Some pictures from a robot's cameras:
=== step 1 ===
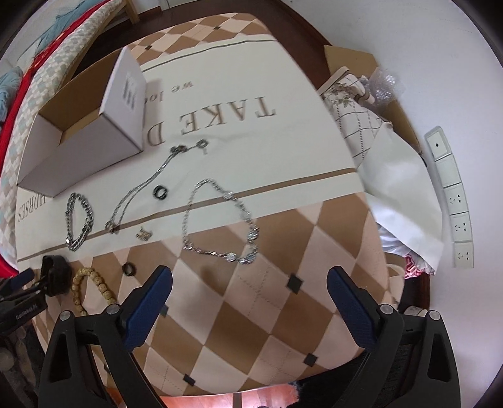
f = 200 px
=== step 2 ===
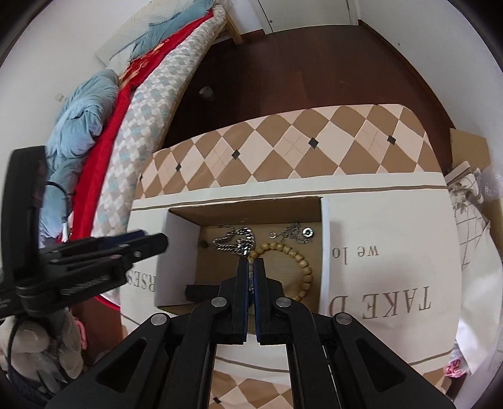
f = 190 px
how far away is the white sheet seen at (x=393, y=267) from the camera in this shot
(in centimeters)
16.9

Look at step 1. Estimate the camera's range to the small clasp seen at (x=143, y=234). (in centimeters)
15.8

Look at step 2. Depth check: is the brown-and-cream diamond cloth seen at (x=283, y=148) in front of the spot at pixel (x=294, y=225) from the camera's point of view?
no

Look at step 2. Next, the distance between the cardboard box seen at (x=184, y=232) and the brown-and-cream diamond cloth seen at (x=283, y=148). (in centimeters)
18.1

